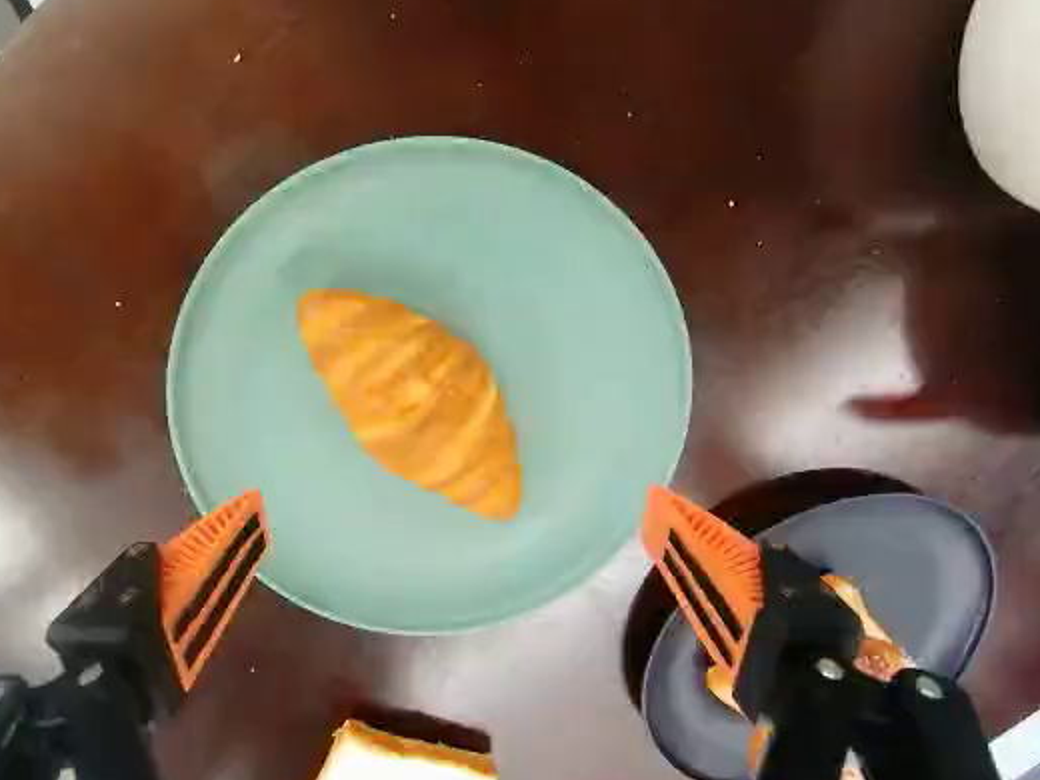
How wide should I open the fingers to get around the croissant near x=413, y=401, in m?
Just about 0.067 metres.
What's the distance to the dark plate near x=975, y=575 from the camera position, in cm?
Roughly 31.5 centimetres.
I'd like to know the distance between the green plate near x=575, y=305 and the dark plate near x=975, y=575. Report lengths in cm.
About 35.0 centimetres, straight-line.
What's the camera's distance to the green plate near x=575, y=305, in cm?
Roughly 23.6 centimetres.
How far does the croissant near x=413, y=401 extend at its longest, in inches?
5.0 inches.
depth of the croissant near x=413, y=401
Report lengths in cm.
Close to 20.4 centimetres.
